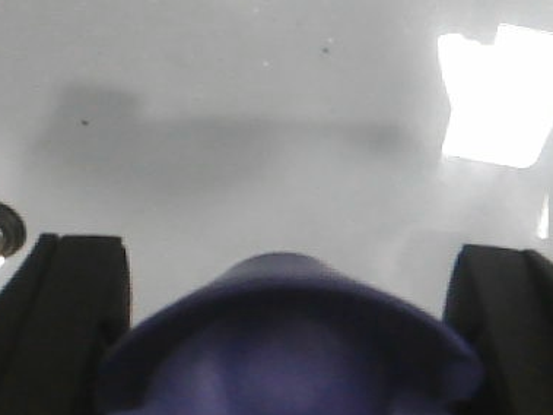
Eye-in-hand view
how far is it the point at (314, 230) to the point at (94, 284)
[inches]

~2.9in.

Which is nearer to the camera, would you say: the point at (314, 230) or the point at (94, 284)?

The point at (94, 284).

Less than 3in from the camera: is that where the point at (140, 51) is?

No.

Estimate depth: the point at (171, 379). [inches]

~3.8in.

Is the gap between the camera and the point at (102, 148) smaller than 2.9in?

No.

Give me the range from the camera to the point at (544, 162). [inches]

~6.1in.

